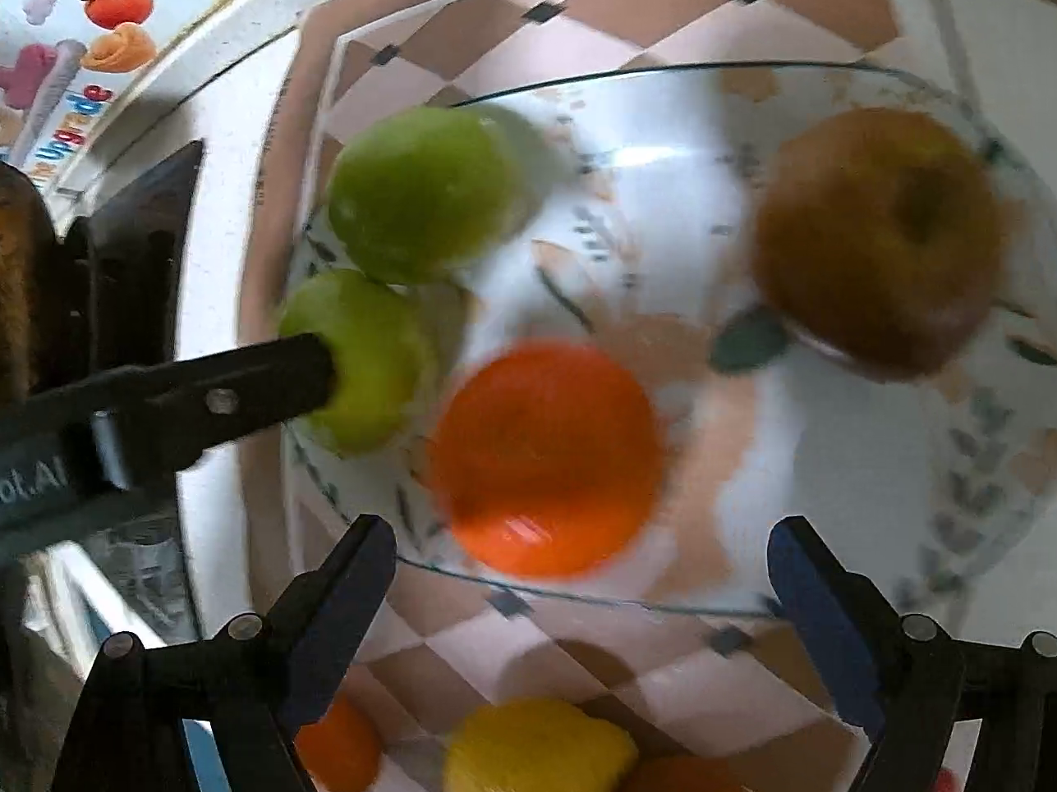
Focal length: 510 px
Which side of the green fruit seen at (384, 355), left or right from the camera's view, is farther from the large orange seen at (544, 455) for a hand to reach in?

left

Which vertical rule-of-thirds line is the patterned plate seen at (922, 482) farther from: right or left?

left

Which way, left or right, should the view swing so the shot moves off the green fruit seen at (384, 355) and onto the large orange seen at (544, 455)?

right

